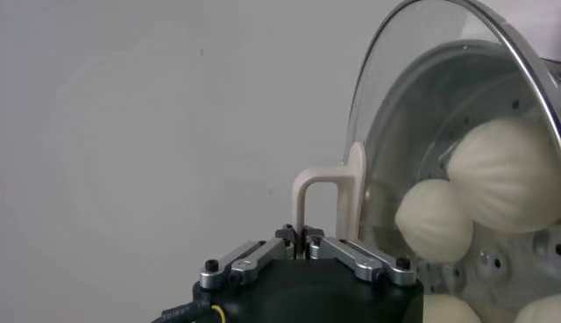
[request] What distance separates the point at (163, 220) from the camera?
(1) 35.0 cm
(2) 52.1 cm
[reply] 2
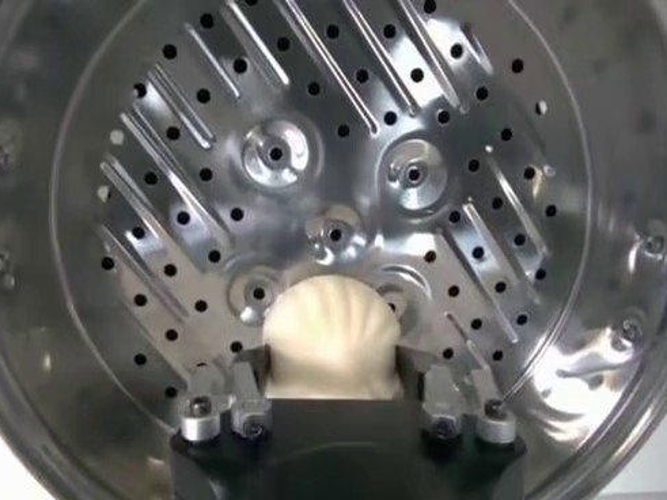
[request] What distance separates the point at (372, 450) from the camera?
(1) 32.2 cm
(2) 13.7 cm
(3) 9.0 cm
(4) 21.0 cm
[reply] 2
